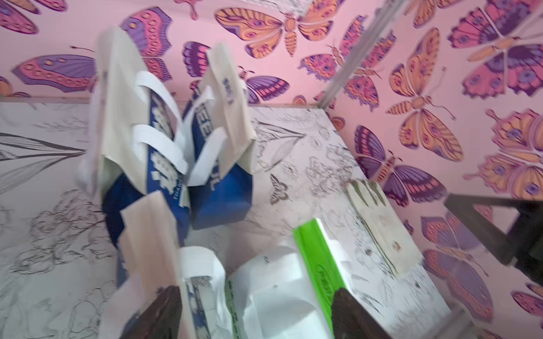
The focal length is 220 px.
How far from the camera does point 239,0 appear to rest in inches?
19.99

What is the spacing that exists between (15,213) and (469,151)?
94.4 centimetres

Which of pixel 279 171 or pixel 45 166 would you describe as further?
pixel 279 171

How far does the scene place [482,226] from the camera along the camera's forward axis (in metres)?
0.271

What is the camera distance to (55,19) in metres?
0.400

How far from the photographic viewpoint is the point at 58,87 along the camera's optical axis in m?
0.484

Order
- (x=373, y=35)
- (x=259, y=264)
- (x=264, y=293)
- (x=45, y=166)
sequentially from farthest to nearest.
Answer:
(x=373, y=35) > (x=45, y=166) > (x=259, y=264) > (x=264, y=293)

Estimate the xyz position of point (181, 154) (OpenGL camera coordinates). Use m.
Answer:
(-0.127, 0.019, -0.304)

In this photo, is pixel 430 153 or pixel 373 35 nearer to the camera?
pixel 430 153

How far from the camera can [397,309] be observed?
1.806ft

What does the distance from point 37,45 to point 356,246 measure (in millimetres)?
832

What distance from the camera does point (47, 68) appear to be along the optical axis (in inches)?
17.73

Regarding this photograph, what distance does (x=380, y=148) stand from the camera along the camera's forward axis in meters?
0.765

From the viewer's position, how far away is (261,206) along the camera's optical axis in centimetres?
54.9

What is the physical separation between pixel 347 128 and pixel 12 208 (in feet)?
2.986

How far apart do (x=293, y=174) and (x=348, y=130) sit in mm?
342

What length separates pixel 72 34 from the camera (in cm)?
42.7

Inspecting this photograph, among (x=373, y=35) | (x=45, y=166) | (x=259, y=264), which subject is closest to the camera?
(x=259, y=264)

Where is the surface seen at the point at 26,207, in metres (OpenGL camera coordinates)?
(-0.417, -0.061, -0.350)

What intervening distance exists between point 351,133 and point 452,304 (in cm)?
55.7

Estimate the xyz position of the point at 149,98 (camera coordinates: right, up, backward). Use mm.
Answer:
(-168, 91, -297)

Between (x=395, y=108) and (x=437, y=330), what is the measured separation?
561mm

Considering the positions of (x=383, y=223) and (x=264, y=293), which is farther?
(x=383, y=223)
